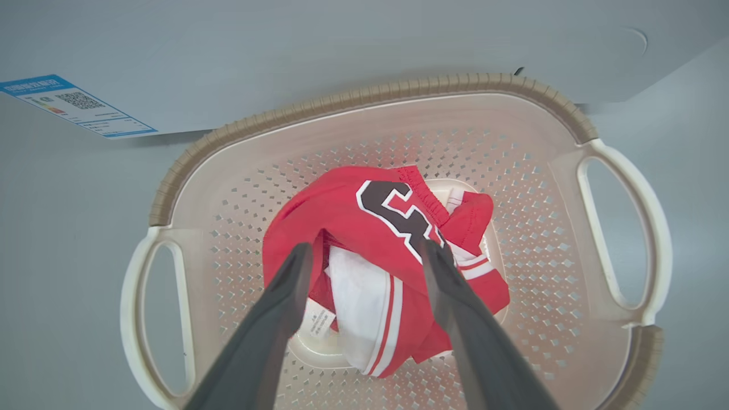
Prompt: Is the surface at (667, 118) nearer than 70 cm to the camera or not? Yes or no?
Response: Yes

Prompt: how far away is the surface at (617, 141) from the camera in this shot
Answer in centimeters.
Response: Approximately 35.9 cm

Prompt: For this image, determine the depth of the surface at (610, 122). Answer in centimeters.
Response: Approximately 35.9 cm

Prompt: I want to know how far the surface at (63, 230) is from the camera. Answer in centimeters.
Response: Approximately 26.6 cm

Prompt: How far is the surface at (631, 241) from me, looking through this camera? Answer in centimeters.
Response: Approximately 34.9 cm

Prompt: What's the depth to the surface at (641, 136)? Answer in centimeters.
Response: Approximately 36.5 cm

